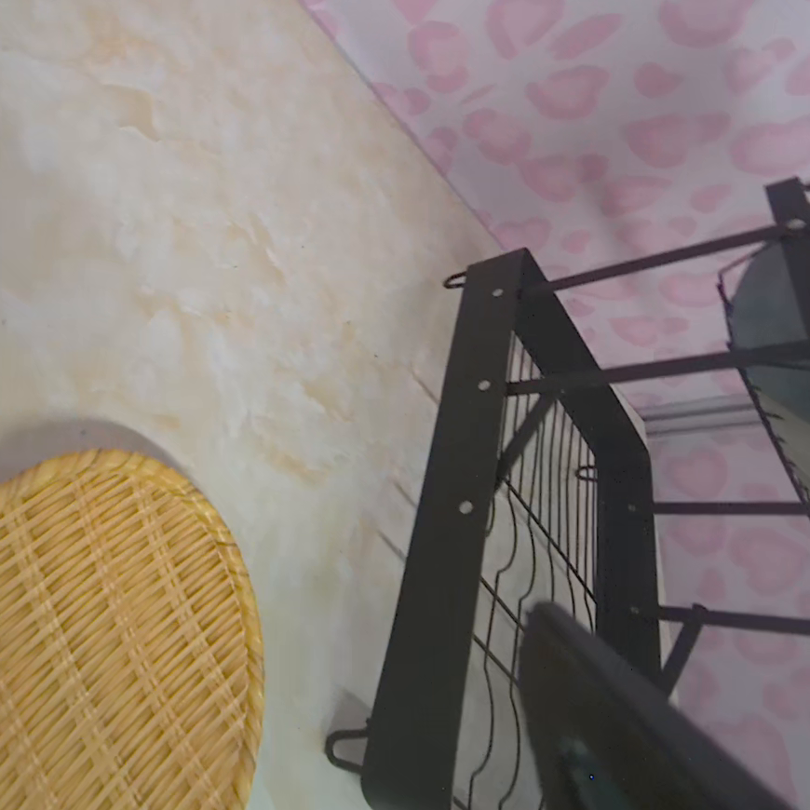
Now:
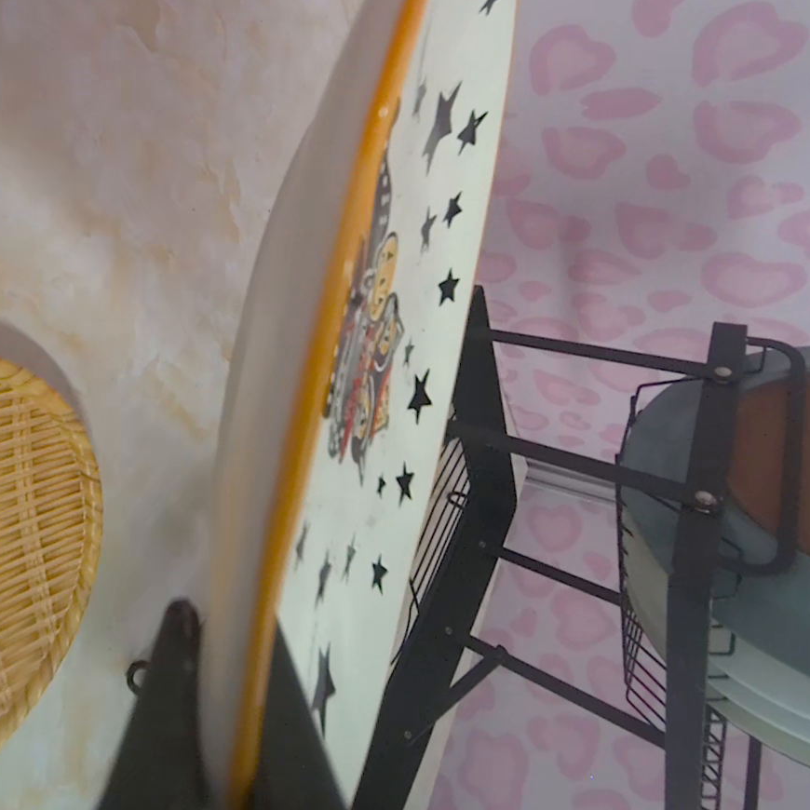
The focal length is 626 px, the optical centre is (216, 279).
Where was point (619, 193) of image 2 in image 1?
[619, 115]
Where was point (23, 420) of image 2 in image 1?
[147, 504]
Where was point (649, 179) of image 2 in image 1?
[642, 91]
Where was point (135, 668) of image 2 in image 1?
[332, 741]
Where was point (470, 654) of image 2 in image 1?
[668, 625]
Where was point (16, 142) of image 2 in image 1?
[65, 254]
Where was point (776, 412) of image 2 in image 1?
out of view
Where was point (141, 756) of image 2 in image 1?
on the gripper
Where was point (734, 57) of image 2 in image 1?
out of view
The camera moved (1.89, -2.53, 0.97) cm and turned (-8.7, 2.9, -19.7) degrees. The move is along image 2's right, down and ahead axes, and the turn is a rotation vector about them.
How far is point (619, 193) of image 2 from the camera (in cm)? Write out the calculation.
Match in image 1: (619, 115)
Lens distortion: small, but non-square pixels can throw off triangulation
Estimated depth ≈ 57.0 cm
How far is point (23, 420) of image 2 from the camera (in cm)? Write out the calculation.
Match in image 1: (147, 504)
Lens distortion: small, but non-square pixels can throw off triangulation
Estimated depth ≈ 28.4 cm
